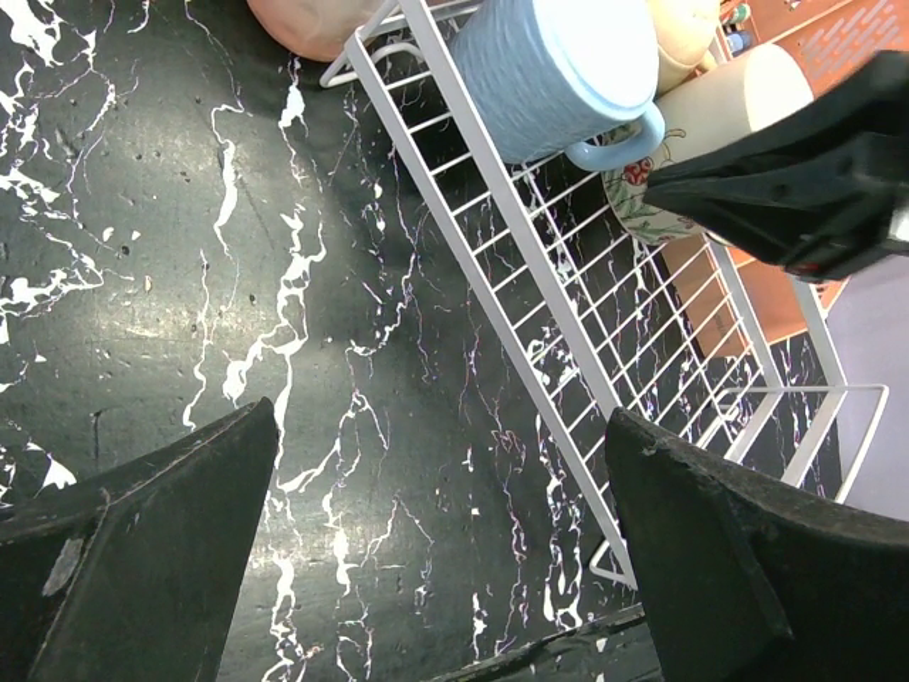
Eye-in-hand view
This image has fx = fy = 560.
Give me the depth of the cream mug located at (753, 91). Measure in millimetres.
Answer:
about 327 mm
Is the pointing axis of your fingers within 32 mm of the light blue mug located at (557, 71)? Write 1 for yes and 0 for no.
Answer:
0
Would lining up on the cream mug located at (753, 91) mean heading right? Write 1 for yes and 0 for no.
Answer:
1
